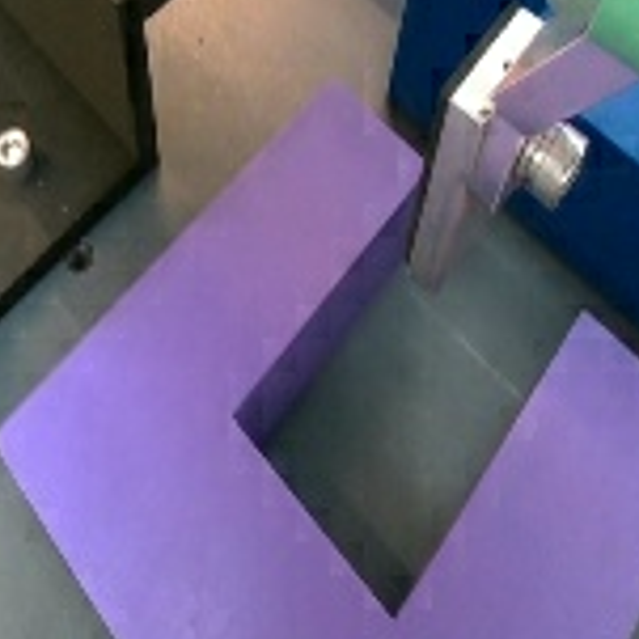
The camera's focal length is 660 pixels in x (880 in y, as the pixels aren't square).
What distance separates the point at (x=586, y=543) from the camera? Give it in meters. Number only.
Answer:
0.127
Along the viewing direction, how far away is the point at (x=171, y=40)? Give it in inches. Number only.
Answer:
7.9
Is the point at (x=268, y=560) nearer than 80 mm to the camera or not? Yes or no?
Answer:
No
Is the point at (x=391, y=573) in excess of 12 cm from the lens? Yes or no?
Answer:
Yes
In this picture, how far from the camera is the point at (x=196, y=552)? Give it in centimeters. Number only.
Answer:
11.8
